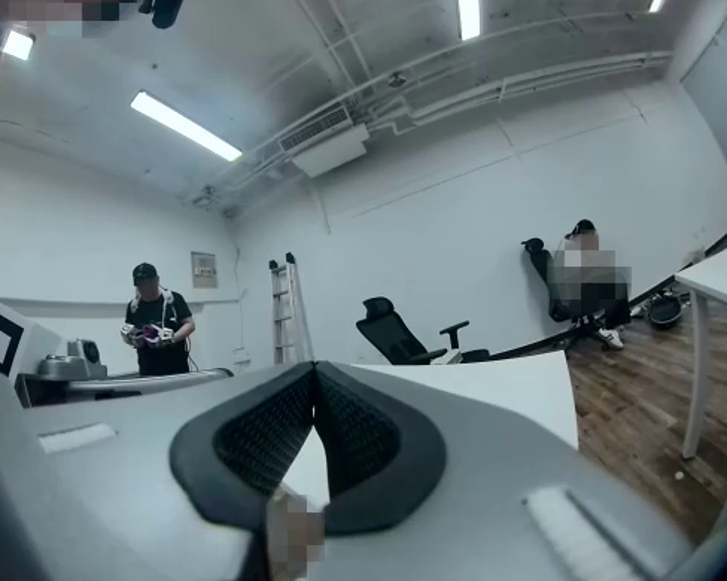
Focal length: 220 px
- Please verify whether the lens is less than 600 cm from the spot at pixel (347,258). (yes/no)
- Yes.
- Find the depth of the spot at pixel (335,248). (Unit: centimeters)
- 281 cm.
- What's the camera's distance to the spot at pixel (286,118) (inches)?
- 83 in.
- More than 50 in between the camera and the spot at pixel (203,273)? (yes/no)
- Yes.
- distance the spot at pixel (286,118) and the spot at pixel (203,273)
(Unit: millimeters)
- 2390 mm.
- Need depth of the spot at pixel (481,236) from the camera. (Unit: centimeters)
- 231 cm.
